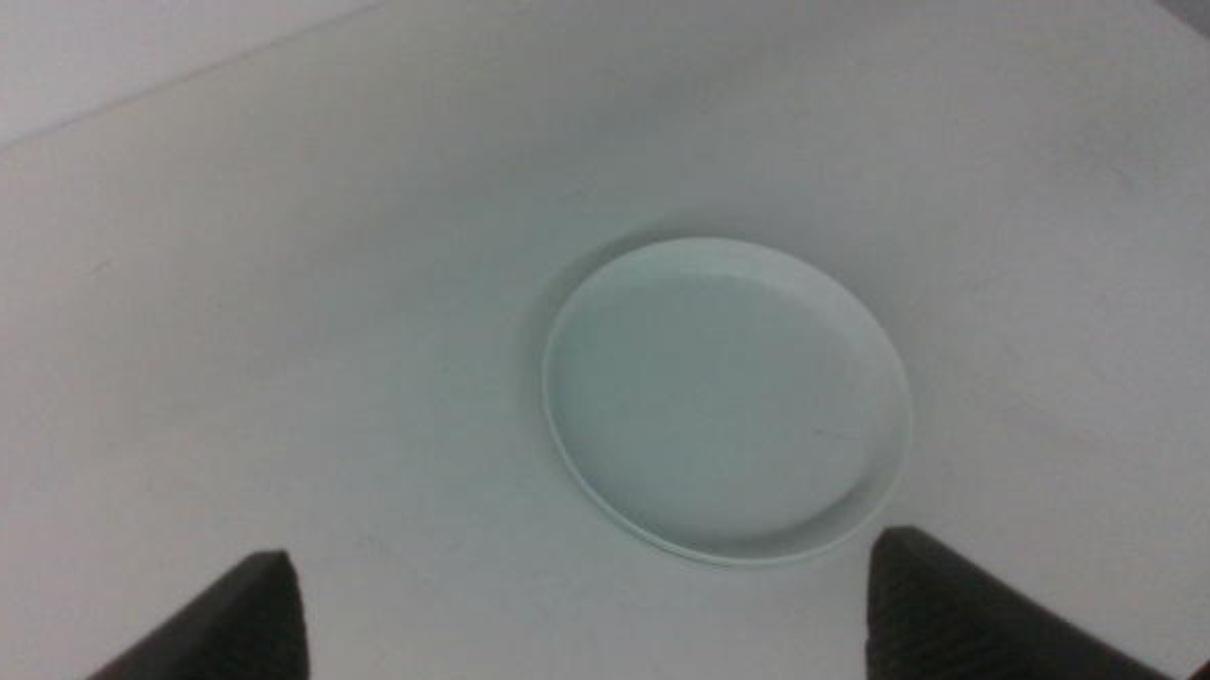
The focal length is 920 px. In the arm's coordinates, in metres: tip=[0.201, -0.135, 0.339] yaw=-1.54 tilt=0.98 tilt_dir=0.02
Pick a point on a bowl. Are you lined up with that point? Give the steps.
Bowl: at (731, 400)
Where the gripper would land if it went straight down: below the image
Gap right in the image ≈ 0.088 m
Gap up in the image ≈ 0.217 m
Image right, in the arm's axes = (cos(yaw), sin(yaw)) = (cos(-1.54), sin(-1.54)) = (0.031, -1.000)
Image up, in the arm's axes = (-sin(yaw), cos(yaw)) = (1.000, 0.031)
Move = gap right × image right + gap up × image up = 0.088 × (0.031, -1.000) + 0.217 × (1.000, 0.031) = (0.220, -0.081) m
New position = tip + move = (0.201, -0.135) + (0.220, -0.081) = (0.421, -0.216) m
Length of the move = √(0.220² + (-0.081)²) = 0.234 m
Lined up (within 0.02 m)? 0.234 ≥ 0.02, so no
